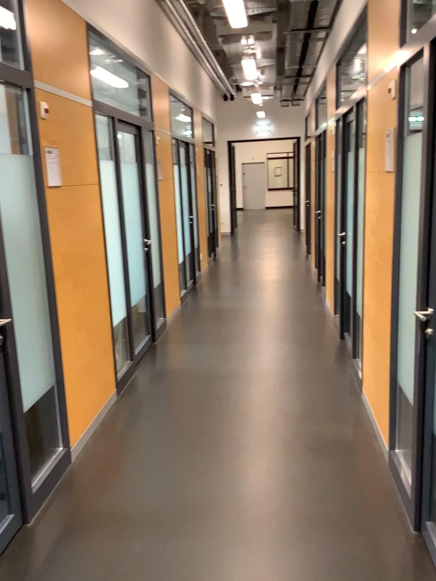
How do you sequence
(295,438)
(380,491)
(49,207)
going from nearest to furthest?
(380,491) < (49,207) < (295,438)

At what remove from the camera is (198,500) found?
3.10 metres

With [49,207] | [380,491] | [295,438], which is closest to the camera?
[380,491]

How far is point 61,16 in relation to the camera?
378 centimetres

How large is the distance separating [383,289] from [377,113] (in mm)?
917

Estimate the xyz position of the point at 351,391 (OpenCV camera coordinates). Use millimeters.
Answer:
(972, 739, 4528)

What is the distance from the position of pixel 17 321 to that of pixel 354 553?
1.94 m

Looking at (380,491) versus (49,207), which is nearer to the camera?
(380,491)

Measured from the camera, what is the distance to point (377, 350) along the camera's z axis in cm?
340

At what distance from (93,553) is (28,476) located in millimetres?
633

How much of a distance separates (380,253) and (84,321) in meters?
1.91

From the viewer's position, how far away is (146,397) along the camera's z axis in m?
4.58

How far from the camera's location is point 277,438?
3.78m

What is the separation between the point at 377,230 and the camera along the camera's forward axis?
3344mm

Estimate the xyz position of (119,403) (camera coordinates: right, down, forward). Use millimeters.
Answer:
(-710, 816, 4459)

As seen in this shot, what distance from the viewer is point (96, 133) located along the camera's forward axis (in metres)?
4.57

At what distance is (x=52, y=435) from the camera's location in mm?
3453

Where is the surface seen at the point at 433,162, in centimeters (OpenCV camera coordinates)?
(82, -49, 240)

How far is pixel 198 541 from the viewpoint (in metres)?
2.74

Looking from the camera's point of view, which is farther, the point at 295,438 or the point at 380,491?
the point at 295,438

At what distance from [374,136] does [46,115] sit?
5.90 feet

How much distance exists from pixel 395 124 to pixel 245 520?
6.61ft
